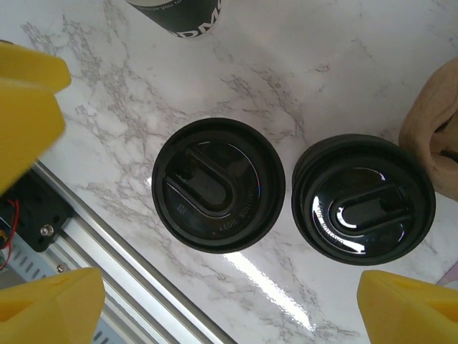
[request] If a vertical line is drawn on the image halfway between the brown cup carrier seen at [428, 134] and the black lid seen at [218, 185], is the black lid seen at [218, 185] to its right or left?
[reply] left
[request] Filling the blank in 'the brown cup carrier seen at [428, 134] is to the ___ of the black lid seen at [218, 185]', which word makes it true, right or left?
[reply] right
